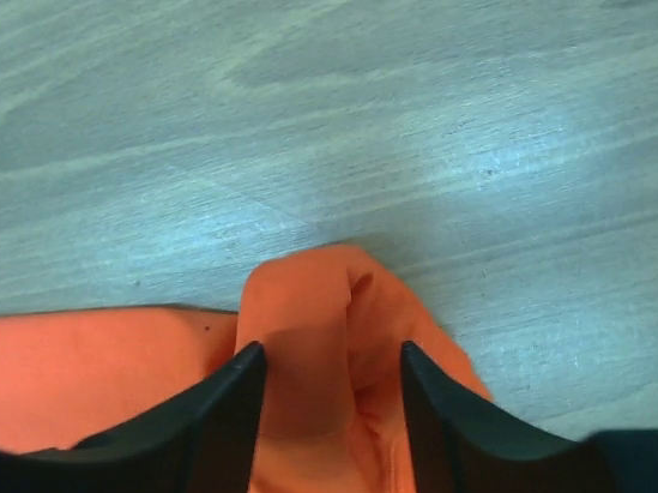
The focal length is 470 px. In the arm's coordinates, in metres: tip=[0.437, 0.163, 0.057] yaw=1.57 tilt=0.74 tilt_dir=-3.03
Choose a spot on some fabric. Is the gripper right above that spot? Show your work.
Fabric: at (52, 378)
Going straight down, the gripper lands at: (330, 352)
Offset right in the image ≈ -0.126 m
Offset up in the image ≈ -0.023 m
Image right, in the arm's axes = (cos(yaw), sin(yaw)) = (cos(1.57), sin(1.57)) = (0.001, 1.000)
Image up, in the arm's axes = (-sin(yaw), cos(yaw)) = (-1.000, 0.001)
Move = offset right × image right + offset up × image up = -0.126 × (0.001, 1.000) + (-0.023) × (-1.000, 0.001) = (0.023, -0.126) m
Target = tip + move = (0.437, 0.163) + (0.023, -0.126) = (0.460, 0.037) m
Distance to move = √(0.023² + (-0.126)²) = 0.128 m
Lined up (within 0.02 m)? 0.128 ≥ 0.02, so no
